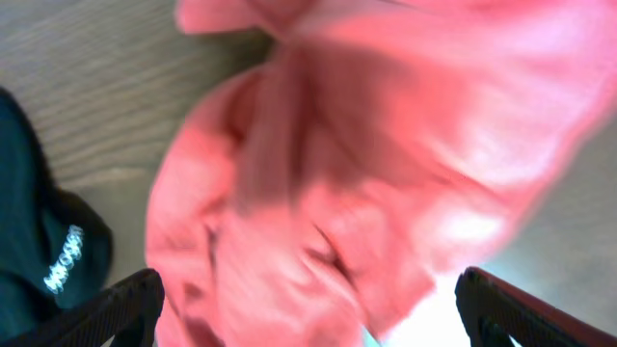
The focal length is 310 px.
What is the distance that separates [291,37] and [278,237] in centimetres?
14.1

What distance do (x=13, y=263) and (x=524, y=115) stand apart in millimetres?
374

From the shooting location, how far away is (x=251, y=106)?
0.227 meters

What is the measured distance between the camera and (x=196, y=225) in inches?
9.21

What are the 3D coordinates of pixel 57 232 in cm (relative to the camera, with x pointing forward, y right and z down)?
(22.1, -18.1, 4.2)

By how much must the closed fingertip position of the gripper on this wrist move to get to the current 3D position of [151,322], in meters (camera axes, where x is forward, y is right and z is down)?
(-0.007, -0.045, 0.009)

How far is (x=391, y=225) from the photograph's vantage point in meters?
0.220

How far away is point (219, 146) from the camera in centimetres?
22.6

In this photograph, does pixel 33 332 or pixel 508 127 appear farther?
pixel 508 127

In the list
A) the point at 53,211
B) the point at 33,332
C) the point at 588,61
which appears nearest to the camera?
the point at 33,332

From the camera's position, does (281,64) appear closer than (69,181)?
Yes

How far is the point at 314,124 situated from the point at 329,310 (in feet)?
0.438

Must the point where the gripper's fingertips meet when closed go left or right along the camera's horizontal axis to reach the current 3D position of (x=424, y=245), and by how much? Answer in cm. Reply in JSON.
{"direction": "right", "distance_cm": 8.0}

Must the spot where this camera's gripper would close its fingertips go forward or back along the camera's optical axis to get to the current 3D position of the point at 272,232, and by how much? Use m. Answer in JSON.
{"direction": "forward", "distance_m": 0.126}

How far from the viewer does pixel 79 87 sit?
242 mm

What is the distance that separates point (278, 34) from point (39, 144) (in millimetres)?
209

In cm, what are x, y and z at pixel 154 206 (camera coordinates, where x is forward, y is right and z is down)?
(23.6, -11.9, 2.5)

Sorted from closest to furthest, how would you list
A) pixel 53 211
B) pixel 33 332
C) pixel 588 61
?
pixel 33 332, pixel 588 61, pixel 53 211

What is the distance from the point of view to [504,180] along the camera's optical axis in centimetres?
21.0

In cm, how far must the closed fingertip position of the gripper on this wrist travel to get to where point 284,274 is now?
13.1

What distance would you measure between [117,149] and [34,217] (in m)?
0.072

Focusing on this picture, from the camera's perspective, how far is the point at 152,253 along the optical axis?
0.782 ft

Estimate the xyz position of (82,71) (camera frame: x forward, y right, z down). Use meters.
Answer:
(0.241, -0.178, -0.080)

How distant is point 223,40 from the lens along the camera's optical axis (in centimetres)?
22.9

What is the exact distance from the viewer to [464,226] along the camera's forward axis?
214 mm

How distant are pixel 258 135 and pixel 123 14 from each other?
14.3cm
